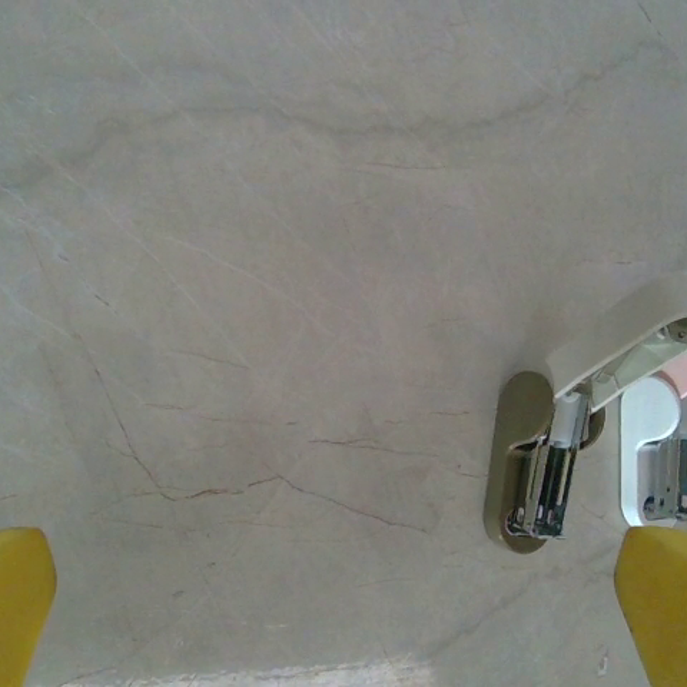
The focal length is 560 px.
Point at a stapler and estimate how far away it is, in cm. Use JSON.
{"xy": [548, 415], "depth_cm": 19.0}
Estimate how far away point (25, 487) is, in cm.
15.3
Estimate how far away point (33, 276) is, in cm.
15.6
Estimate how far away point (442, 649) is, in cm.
20.0
